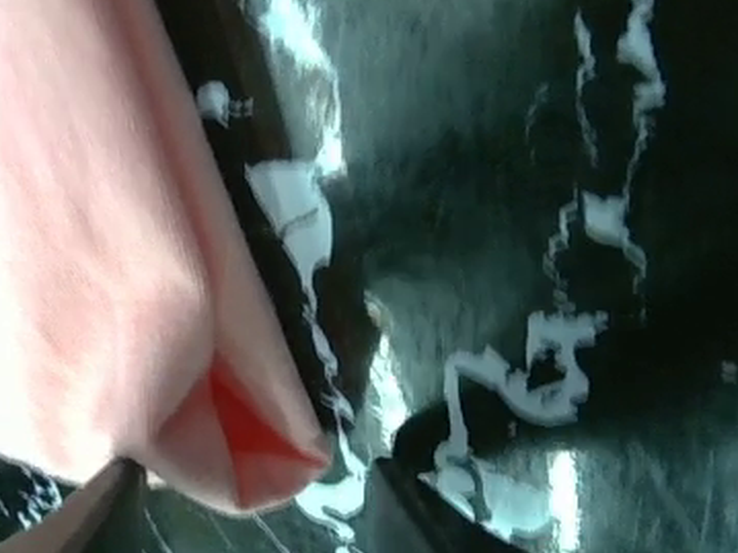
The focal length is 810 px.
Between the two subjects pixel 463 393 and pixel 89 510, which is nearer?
pixel 89 510

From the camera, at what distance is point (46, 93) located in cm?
11.0

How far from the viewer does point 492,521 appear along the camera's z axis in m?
0.144

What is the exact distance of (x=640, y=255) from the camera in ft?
0.322

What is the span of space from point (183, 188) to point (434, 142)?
0.127 feet

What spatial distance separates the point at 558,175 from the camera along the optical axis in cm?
9.7

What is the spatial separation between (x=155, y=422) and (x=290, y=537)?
0.070m

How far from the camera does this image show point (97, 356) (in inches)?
5.34

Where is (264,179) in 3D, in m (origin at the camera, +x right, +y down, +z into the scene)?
(-0.016, -0.014, 0.122)

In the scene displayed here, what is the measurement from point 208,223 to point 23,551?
2.17 inches

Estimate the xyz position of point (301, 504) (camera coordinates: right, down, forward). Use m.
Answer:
(-0.015, 0.051, 0.177)

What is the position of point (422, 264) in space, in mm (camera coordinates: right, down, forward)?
(7, -1, 116)

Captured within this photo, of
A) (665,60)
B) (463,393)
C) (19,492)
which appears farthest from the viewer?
(19,492)

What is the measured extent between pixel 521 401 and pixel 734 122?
0.170 ft

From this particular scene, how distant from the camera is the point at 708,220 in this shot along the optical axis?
92 millimetres

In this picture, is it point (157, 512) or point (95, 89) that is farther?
point (157, 512)

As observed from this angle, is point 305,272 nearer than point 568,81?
No

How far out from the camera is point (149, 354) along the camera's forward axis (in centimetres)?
12.7

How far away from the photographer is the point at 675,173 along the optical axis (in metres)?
0.091

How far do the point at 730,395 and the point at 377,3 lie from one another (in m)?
0.063

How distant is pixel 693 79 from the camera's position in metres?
0.084

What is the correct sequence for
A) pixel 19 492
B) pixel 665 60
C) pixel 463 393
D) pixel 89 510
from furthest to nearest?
pixel 19 492
pixel 463 393
pixel 89 510
pixel 665 60

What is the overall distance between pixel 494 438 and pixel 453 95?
0.190ft
